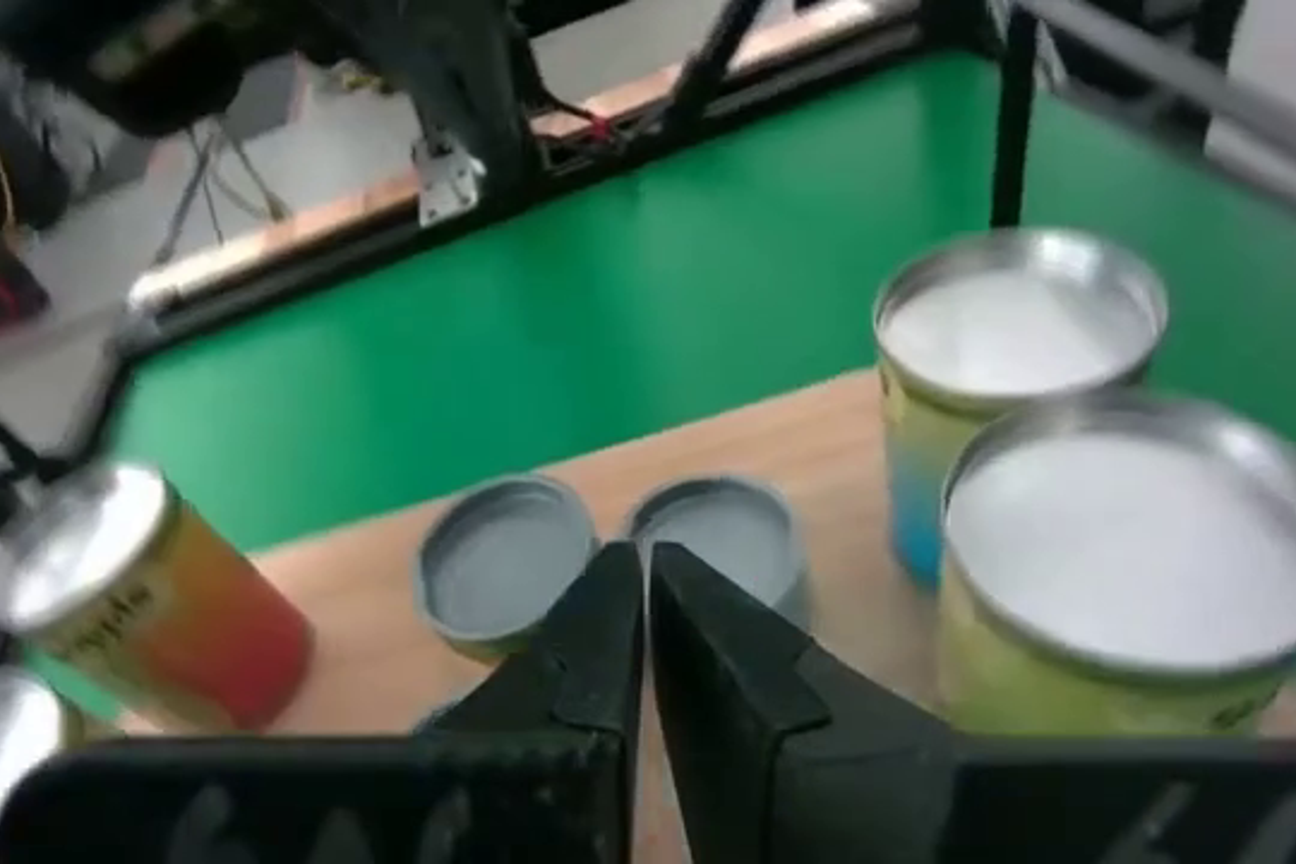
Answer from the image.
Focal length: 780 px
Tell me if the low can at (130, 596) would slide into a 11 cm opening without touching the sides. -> Yes.
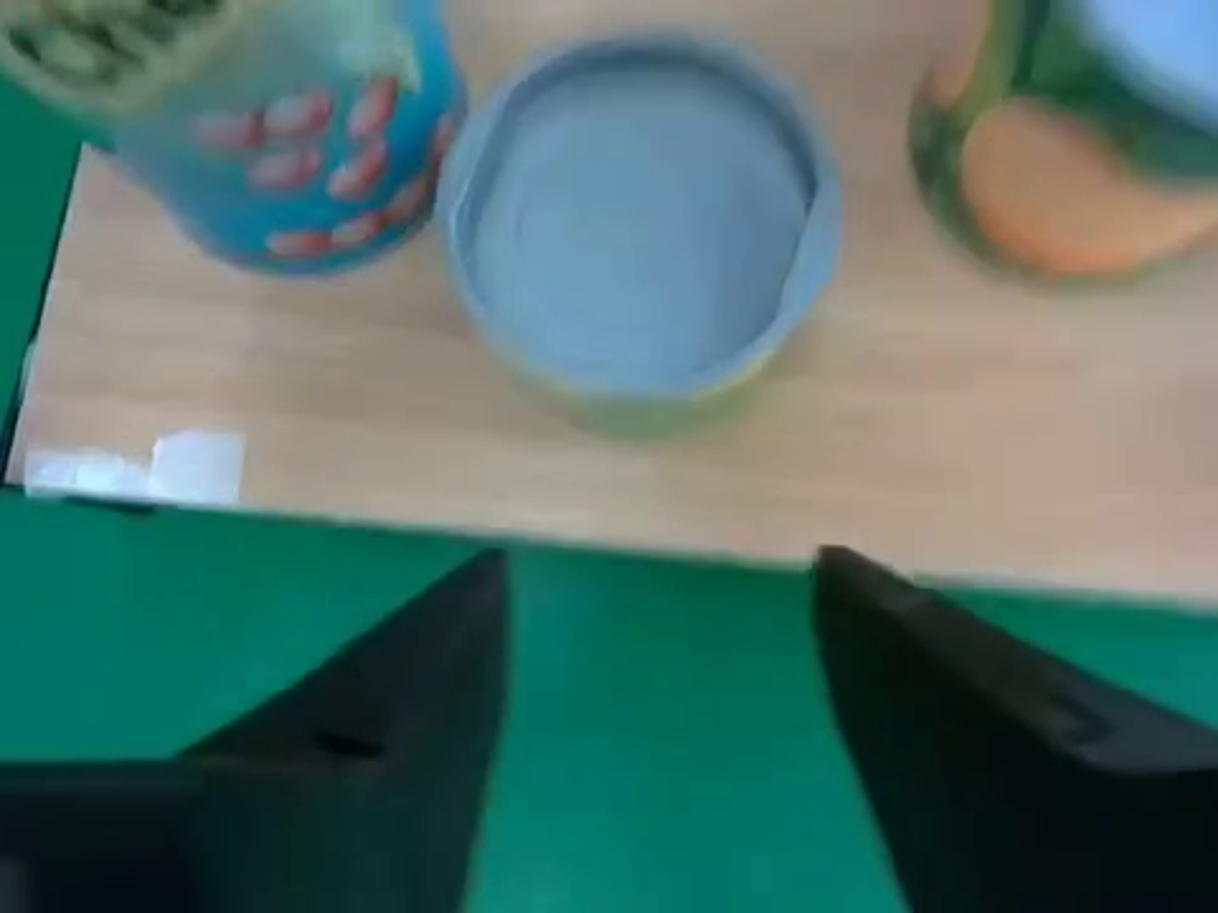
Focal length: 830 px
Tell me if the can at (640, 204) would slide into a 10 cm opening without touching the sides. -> Yes.
